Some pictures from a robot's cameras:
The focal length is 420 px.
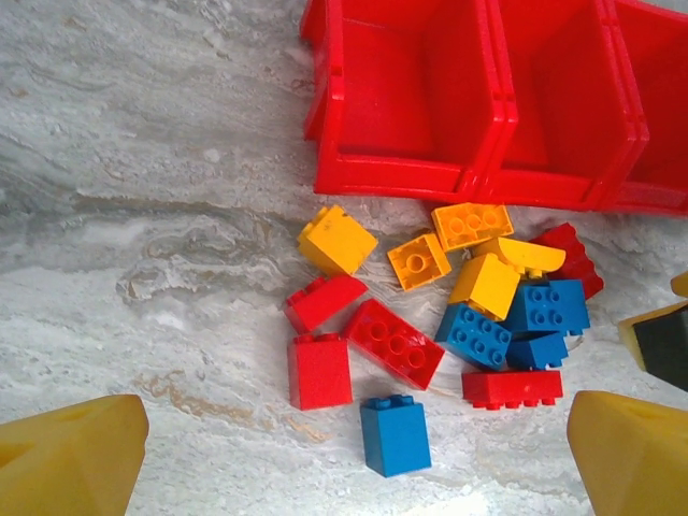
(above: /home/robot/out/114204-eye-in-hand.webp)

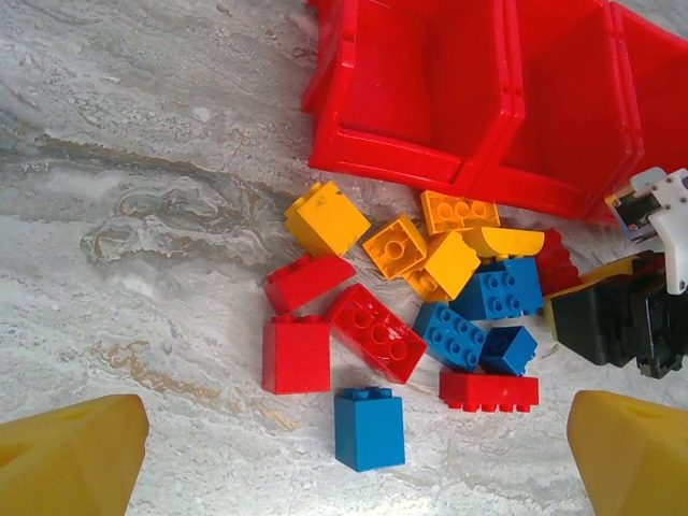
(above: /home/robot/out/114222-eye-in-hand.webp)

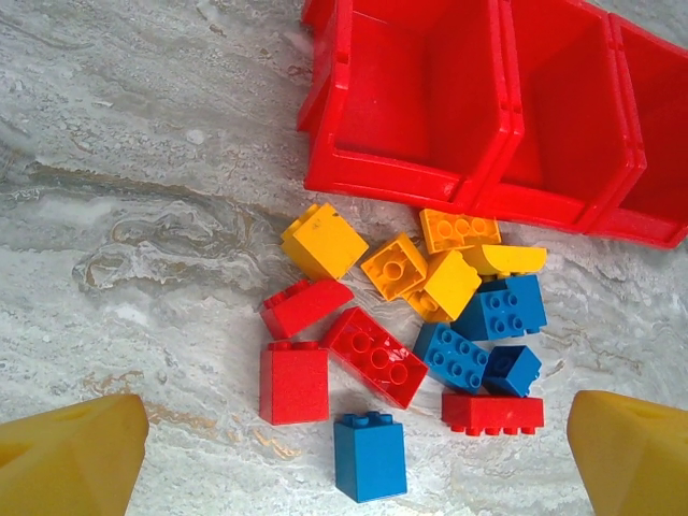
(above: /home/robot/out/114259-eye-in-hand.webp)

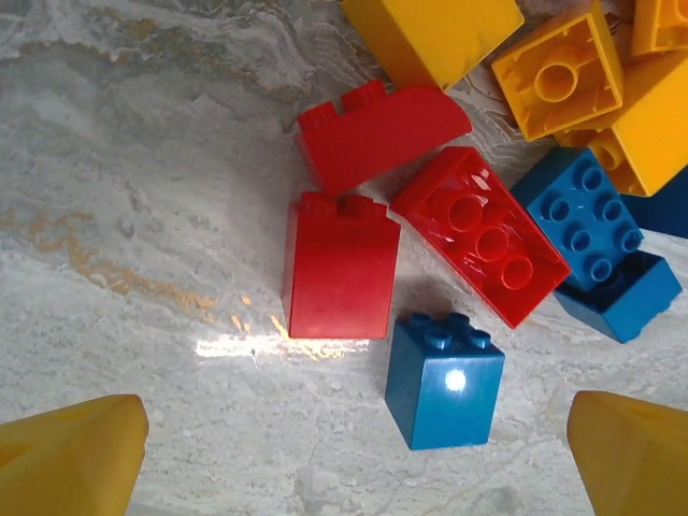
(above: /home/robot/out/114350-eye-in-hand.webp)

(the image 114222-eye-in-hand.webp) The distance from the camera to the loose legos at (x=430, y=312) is 291mm.
